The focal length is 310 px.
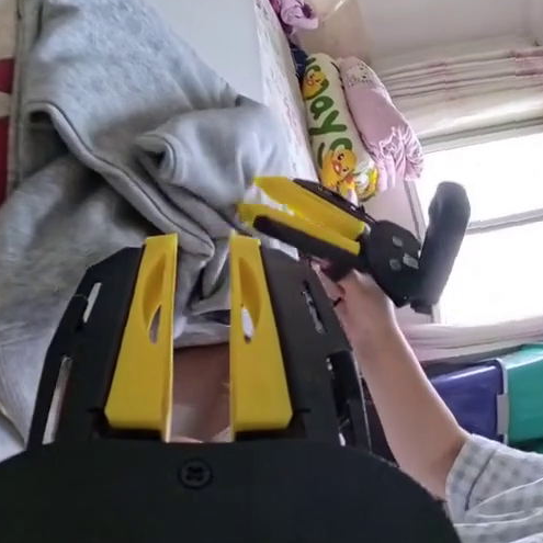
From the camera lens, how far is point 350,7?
6.485 feet

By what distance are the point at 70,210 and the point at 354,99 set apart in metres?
1.947

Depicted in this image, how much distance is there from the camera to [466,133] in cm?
231.3

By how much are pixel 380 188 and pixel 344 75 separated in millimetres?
788

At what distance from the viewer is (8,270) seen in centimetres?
13.1

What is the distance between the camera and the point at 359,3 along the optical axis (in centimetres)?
196.7

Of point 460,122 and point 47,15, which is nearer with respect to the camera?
point 47,15

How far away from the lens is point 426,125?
221.6 cm

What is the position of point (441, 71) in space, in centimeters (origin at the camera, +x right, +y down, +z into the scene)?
(161.8, -166.7, 220.2)

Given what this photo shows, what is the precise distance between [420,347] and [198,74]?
1826mm

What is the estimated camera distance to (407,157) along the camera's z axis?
1726mm

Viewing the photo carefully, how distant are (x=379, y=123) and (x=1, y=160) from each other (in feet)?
6.000

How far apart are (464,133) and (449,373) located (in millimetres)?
2007

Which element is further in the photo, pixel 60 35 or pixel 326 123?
pixel 326 123

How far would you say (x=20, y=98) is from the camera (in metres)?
0.149

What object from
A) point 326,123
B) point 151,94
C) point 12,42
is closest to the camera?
point 12,42

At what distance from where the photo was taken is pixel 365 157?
1651 millimetres

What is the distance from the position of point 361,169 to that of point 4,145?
5.752 ft

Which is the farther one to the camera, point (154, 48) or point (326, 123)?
point (326, 123)

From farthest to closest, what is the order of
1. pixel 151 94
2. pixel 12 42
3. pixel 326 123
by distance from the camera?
1. pixel 326 123
2. pixel 151 94
3. pixel 12 42

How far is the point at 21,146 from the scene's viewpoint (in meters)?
0.158

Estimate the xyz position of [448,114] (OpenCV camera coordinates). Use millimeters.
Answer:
(1498, -1186, 2121)

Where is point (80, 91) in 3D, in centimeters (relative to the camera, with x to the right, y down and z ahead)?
(-13.6, -13.2, 17.0)
